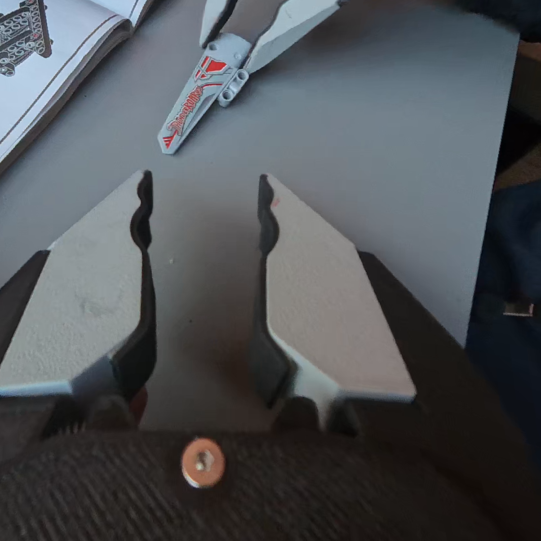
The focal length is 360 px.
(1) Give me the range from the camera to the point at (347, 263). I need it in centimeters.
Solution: Approx. 9.5 cm
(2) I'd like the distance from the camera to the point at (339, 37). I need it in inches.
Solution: Approx. 9.8 in
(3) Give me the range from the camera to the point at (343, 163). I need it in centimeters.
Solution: Approx. 21.5 cm
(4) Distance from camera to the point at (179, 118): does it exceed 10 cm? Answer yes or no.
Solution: Yes
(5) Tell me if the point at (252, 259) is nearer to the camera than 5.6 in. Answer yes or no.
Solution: No
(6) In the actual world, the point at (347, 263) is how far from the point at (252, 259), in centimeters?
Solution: Approx. 8.9 cm
